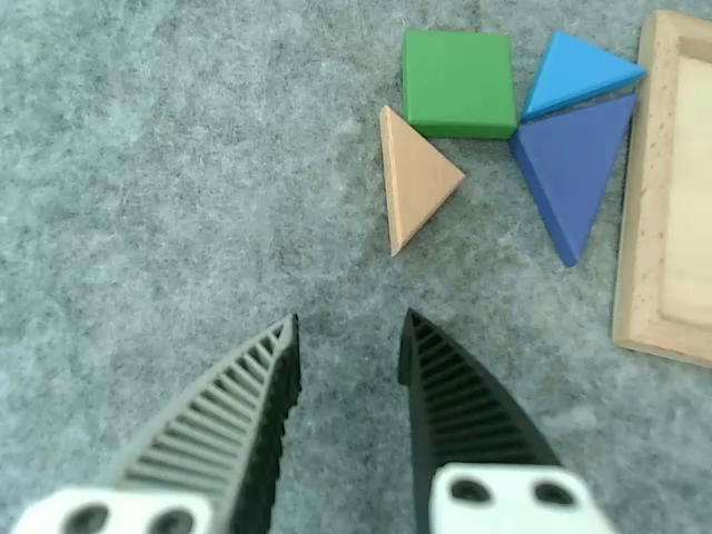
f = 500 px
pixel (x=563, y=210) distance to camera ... 15.7 centimetres
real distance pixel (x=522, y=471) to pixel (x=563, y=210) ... 10.2 centimetres
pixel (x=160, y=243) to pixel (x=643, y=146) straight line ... 15.7 centimetres
